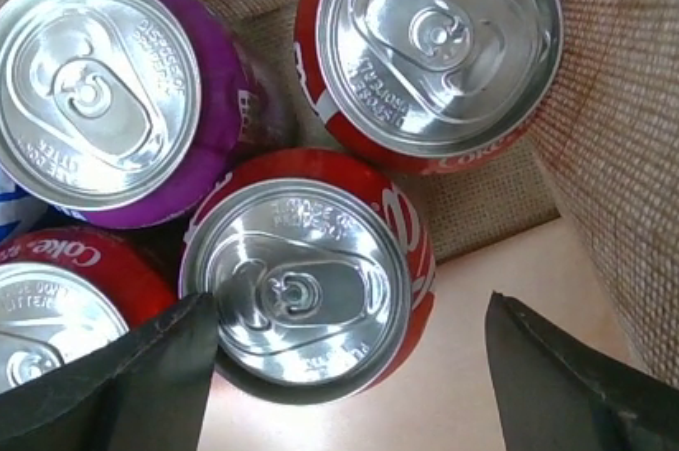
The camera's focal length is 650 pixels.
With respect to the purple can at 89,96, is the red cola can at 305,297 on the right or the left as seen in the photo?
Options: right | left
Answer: right
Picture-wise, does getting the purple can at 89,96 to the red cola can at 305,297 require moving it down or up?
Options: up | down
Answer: down
